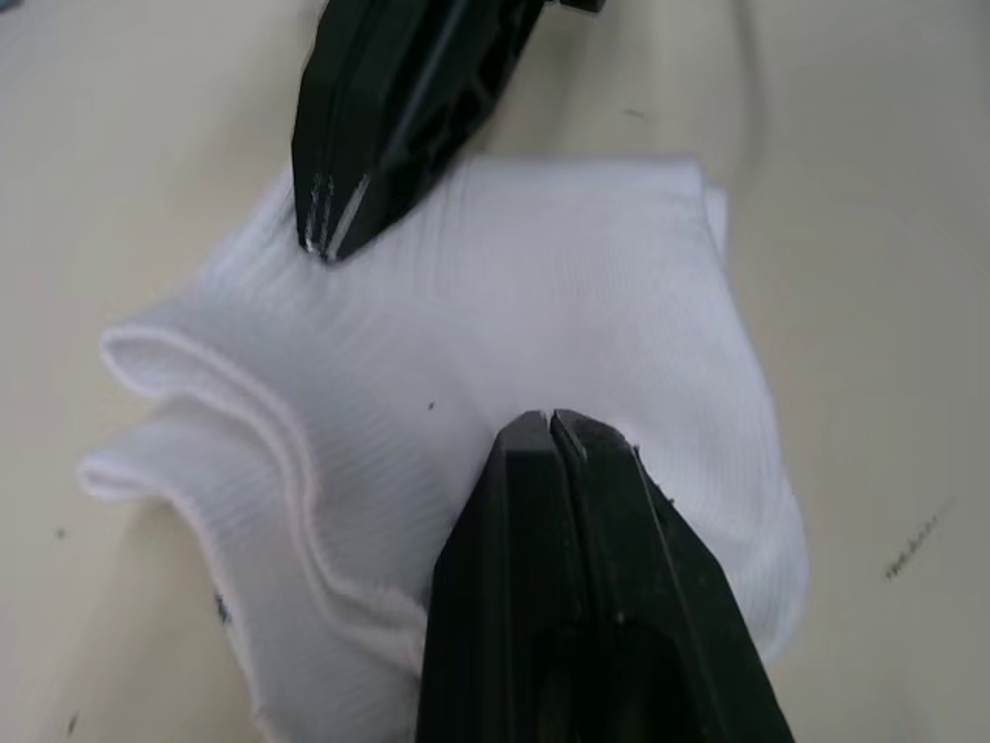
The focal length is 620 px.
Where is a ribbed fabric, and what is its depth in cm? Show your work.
Position in the image: (348, 393)
Edge pixels: (164, 496), (755, 362)
Apparent size = sqrt((755 - 164)^2 + (496 - 362)^2) = 606 px
Real size ≈ 9.3 cm
Depth = focal length * real size / apparent size = 620 * 9.3 / 606 = 9.5 cm
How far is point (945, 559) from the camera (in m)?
0.099
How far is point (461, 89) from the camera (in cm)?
10.2
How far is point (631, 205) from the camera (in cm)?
11.9
